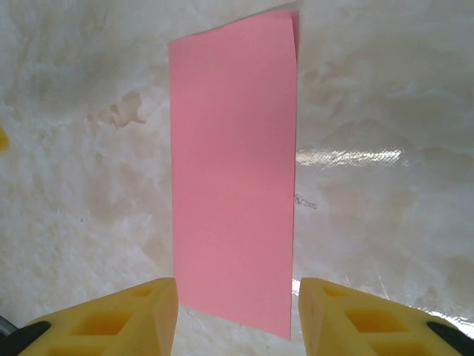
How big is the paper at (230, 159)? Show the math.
True span: about 19.3 cm
Opposite edges: (226, 318), (234, 22)
Apparent span = sqrt((234 - 226)^2 + (318 - 22)^2) = 296 px
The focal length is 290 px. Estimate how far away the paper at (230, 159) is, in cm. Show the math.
Distance from the camera = focal length * true span / apparent span = 290 * 19.3 / 296 = 18.9 cm
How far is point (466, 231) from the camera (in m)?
0.125
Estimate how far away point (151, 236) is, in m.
0.235
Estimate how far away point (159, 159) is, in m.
0.221
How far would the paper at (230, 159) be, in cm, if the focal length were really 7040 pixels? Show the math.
Distance from the camera = focal length * true span / apparent span = 7040 * 19.3 / 296 = 459.0 cm
